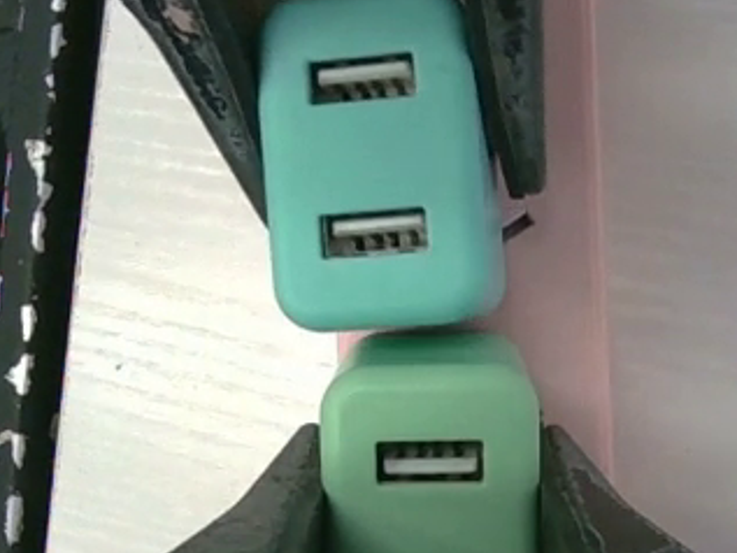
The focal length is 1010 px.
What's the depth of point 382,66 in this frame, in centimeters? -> 12 cm
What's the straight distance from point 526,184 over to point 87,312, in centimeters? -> 13 cm
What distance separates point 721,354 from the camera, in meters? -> 0.19 m
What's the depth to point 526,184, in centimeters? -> 13 cm
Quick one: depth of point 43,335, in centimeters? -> 23 cm
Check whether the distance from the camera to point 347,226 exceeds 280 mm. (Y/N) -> N
